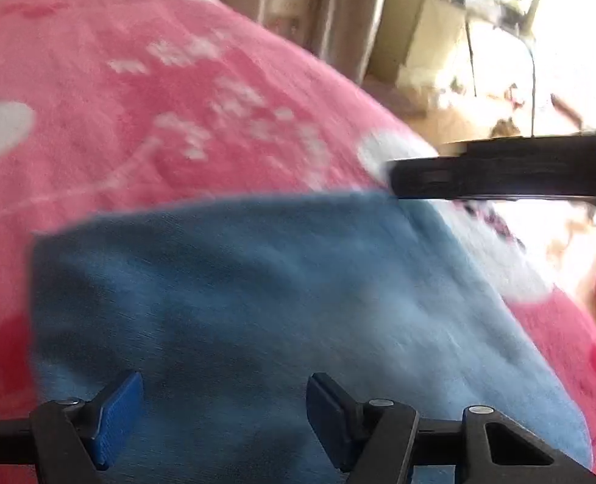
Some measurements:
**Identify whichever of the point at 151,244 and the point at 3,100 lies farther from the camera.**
The point at 3,100.

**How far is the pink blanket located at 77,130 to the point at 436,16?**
About 69.5 inches.

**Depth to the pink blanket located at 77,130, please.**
About 12.5 inches.

